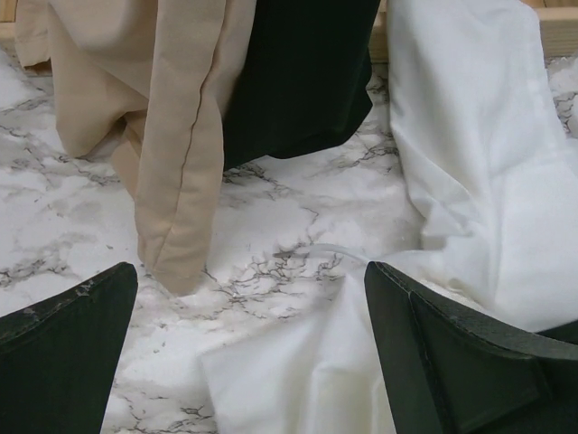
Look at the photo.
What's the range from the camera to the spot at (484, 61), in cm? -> 36.1 cm
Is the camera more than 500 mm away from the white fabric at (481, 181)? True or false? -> false
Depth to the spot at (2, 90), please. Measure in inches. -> 14.2 in
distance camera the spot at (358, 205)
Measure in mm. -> 362 mm
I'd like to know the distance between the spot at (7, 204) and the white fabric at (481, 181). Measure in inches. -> 16.1 in
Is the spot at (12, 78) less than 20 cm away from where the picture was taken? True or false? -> false
